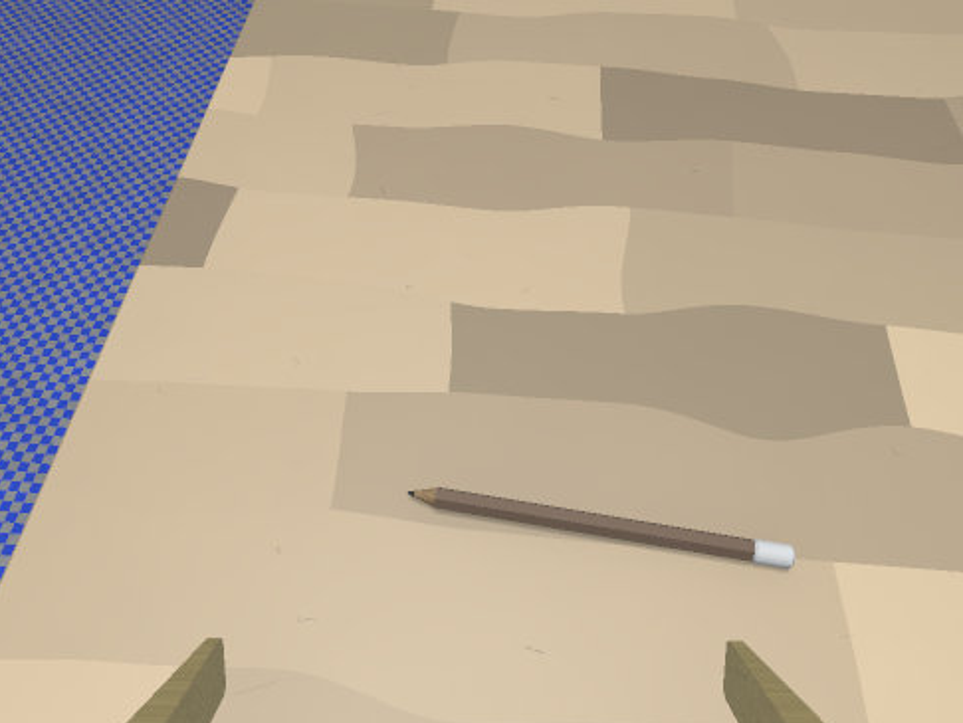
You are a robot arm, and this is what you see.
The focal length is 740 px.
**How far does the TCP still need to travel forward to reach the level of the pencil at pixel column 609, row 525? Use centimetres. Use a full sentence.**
In the gripper's forward direction, the gap from the tips to the pencil at pixel column 609, row 525 measures 13.8 centimetres.

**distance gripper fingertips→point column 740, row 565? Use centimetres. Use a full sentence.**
The gap between the jaw tips and point column 740, row 565 is about 17.4 centimetres.

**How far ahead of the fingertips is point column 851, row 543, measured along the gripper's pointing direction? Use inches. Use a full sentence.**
The forward distance from the fingertips along the tool axis to point column 851, row 543 is 5.6 inches.

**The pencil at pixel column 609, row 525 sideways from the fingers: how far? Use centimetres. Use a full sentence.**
With respect to the gripper tips, the lateral displacement of the pencil at pixel column 609, row 525 is 5.1 centimetres right.

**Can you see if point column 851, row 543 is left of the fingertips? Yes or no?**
No

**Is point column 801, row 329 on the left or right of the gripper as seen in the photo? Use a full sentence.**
Aligning the TCP with point column 801, row 329 requires a shift to the right.

